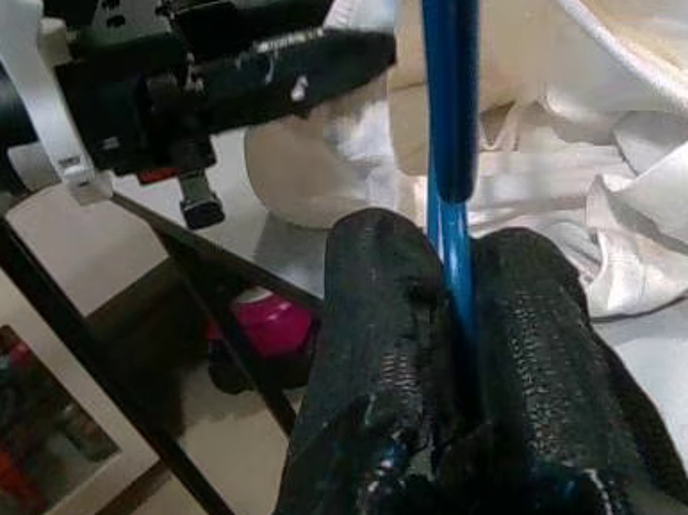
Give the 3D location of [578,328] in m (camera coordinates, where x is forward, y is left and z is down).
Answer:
(0.071, -0.024, 0.007)

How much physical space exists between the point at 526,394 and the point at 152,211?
402 millimetres

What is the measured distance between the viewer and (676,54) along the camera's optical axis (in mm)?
215

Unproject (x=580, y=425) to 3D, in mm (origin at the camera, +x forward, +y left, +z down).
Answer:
(59, -20, 14)

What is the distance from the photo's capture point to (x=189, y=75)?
0.769 feet

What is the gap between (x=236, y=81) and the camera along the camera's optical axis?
23.7cm

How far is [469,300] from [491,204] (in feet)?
0.632

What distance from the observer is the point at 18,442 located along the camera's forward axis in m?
1.132

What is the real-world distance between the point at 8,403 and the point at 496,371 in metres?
1.174

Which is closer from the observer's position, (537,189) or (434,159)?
(434,159)

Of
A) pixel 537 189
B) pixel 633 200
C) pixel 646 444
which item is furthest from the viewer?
pixel 537 189

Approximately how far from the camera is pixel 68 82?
221mm

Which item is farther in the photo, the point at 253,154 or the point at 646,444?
the point at 253,154

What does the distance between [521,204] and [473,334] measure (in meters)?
0.193

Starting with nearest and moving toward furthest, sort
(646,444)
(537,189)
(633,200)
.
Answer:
(646,444) < (633,200) < (537,189)

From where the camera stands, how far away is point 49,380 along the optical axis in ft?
3.693

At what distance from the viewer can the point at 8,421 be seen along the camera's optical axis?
1117mm

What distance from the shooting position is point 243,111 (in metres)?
0.247

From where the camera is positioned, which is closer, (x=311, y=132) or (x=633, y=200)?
(x=633, y=200)

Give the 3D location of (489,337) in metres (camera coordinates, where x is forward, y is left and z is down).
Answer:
(0.071, -0.015, 0.008)

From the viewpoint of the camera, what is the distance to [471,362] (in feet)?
0.242

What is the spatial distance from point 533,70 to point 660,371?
13.2 centimetres

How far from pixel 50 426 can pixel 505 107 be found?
41.03 inches
